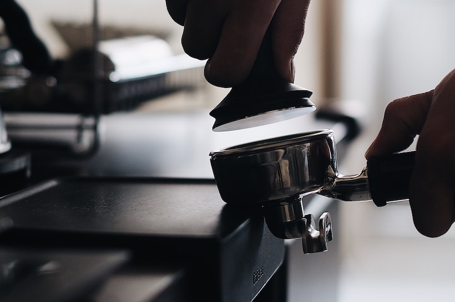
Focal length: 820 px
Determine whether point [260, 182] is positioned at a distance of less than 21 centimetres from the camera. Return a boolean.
false
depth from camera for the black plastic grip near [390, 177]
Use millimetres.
Roughly 462 millimetres from the viewpoint.
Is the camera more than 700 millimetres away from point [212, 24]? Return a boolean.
false
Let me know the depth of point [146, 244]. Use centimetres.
41 centimetres from the camera.
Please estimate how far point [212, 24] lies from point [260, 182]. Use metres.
Somewhere around 0.09 metres.
